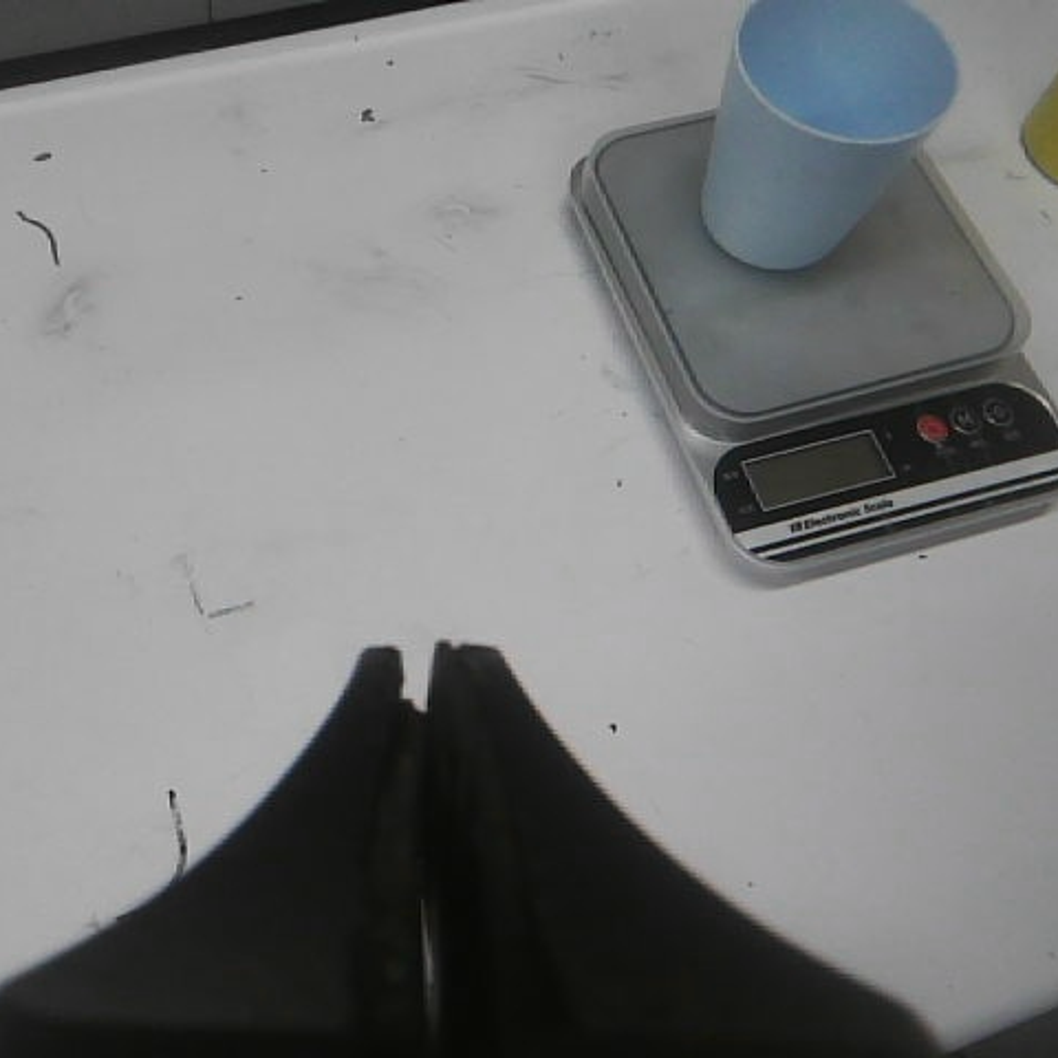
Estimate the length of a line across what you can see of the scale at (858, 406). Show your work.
Actual size ≈ 14.7 cm
Edges: (660, 396), (986, 250)
Apparent size = √((986 - 660)² + (396 - 250)²) = 357 px
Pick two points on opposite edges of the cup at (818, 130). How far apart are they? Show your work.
Actual size ≈ 6.4 cm
Edges: (721, 107), (911, 152)
Apparent size = √((911 - 721)² + (152 - 107)²) = 195 px
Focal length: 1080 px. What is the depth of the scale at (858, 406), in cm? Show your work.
Distance from the camera = focal length × actual size / apparent size = 1080 × 14.7 / 357 = 44.5 cm
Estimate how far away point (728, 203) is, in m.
0.41
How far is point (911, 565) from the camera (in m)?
0.41
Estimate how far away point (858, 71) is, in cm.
39.2
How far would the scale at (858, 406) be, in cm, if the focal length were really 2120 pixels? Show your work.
Distance from the camera = focal length × actual size / apparent size = 2120 × 14.7 / 357 = 87.3 cm
